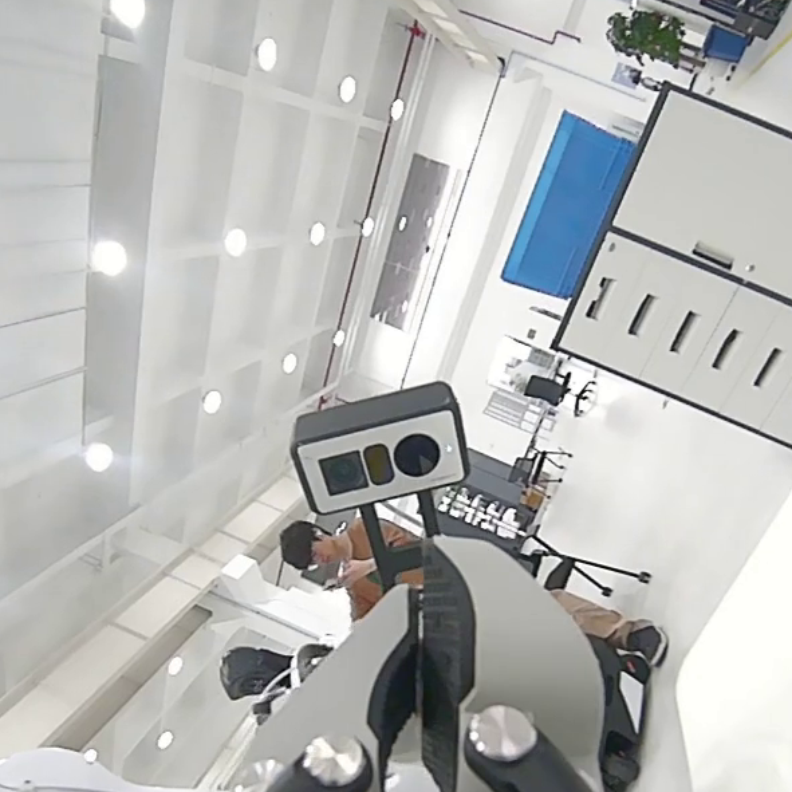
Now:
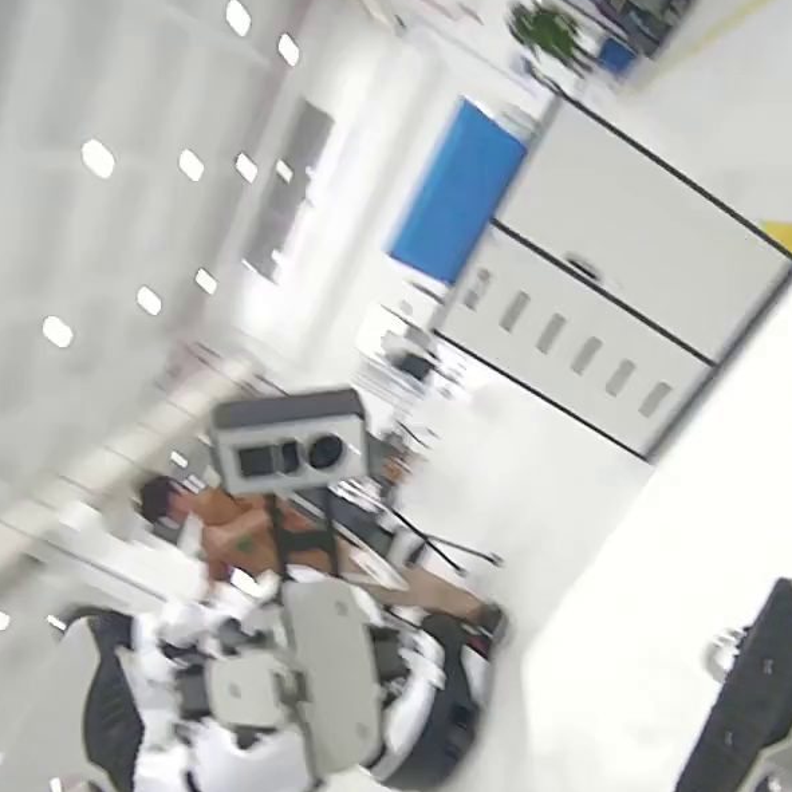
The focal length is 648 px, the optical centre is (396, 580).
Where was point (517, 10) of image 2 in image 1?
[617, 21]
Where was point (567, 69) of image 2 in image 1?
[676, 68]
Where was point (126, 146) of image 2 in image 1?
[258, 226]
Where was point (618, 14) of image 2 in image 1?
[723, 2]
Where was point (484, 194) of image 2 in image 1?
[598, 203]
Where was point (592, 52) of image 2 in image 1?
[700, 46]
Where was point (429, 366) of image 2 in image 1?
[558, 387]
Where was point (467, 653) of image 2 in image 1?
[624, 679]
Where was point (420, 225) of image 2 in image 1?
[535, 246]
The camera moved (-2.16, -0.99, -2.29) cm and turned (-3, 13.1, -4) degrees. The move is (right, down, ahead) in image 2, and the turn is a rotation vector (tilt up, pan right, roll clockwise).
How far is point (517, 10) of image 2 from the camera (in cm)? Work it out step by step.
Same point in image 1: (617, 21)
Lens distortion: too large to triangulate
Estimated depth ~ 475.7 cm
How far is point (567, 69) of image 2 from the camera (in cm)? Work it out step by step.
Same point in image 1: (676, 68)
Lens distortion: too large to triangulate
Estimated depth ~ 509.2 cm
